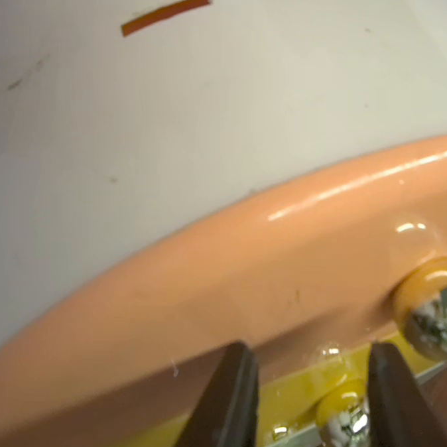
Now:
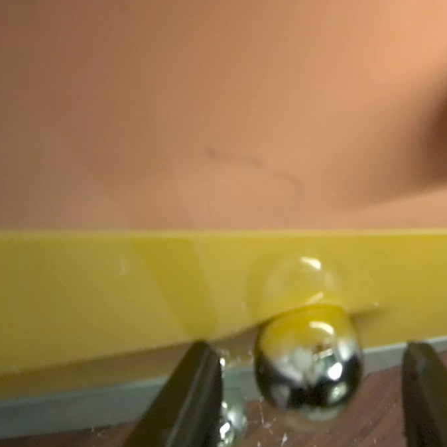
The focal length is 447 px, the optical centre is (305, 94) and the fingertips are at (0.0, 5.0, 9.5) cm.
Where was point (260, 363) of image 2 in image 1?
[320, 426]
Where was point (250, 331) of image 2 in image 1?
[310, 410]
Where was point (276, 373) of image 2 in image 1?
[331, 431]
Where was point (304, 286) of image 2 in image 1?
[336, 374]
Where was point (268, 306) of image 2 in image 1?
[317, 392]
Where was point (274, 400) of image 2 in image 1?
[333, 446]
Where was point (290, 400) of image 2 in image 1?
out of view
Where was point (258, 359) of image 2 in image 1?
[318, 423]
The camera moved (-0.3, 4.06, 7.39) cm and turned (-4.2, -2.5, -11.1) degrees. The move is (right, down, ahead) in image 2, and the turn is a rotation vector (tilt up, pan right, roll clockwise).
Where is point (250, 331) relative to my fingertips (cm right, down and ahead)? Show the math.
Match in image 1: (310, 410)
Lens distortion: small, but non-square pixels can throw off triangulation
Depth ≈ 10.2 cm
Right of the camera ≈ -1.3 cm
Down from the camera ≈ 5.0 cm
Offset = (right, down, depth) - fingertips = (-1.3, 5.0, 10.2) - (0.0, 5.0, 9.5) = (-1.3, 0.0, 0.7) cm
Is that point where the fingertips would close? maybe
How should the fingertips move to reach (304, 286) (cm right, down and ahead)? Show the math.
Match in image 1: (336, 374)
Lens distortion: small, but non-square pixels can throw off triangulation
Depth ≈ 9.4 cm
Right of the camera ≈ 0.0 cm
Down from the camera ≈ 3.8 cm
Offset = (right, down, depth) - fingertips = (0.0, 3.8, 9.4) - (0.0, 5.0, 9.5) = (0.0, -1.2, -0.1) cm
Is that point where the fingertips would close? maybe
